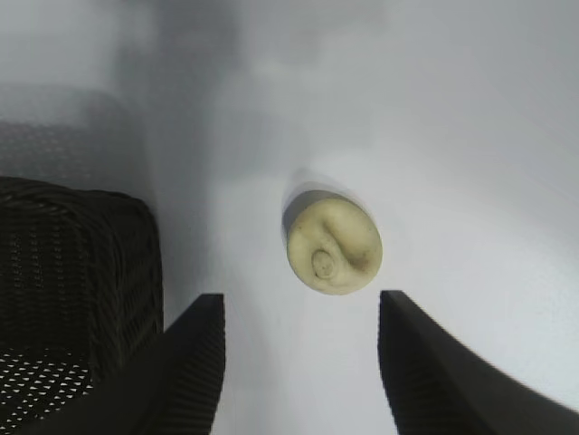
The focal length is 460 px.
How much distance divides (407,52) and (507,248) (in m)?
0.135

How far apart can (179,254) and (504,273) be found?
216mm

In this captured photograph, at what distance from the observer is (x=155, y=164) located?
0.328 m

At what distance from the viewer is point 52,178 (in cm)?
34.7

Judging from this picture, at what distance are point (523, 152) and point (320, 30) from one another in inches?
5.68

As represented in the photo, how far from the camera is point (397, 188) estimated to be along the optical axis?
0.295m

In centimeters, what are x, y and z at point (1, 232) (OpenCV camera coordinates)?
(-22.4, 1.9, 36.0)

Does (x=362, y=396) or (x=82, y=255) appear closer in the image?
(x=82, y=255)

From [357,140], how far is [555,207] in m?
0.123

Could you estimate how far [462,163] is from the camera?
11.24 inches

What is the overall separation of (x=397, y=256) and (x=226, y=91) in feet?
0.515

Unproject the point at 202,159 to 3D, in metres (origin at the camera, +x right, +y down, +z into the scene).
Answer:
(-0.063, -0.033, 0.321)

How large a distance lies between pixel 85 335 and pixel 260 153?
19.5 cm

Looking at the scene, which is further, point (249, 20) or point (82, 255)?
point (249, 20)

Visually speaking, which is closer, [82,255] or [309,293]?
[82,255]

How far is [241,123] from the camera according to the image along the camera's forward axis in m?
0.312

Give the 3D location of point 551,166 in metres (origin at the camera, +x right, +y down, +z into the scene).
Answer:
(0.152, -0.024, 0.276)

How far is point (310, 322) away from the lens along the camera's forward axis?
12.49 inches

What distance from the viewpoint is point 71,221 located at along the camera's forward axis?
23.3 centimetres

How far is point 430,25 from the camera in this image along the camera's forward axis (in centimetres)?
28.2

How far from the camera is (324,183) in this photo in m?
0.304
